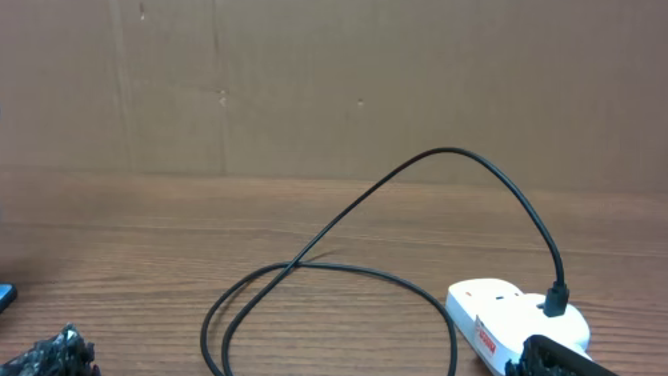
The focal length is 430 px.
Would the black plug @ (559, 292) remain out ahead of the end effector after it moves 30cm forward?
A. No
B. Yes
A.
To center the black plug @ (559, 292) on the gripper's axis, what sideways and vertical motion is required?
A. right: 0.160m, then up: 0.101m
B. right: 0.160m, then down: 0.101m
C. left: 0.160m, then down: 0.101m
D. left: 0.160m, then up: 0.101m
B.
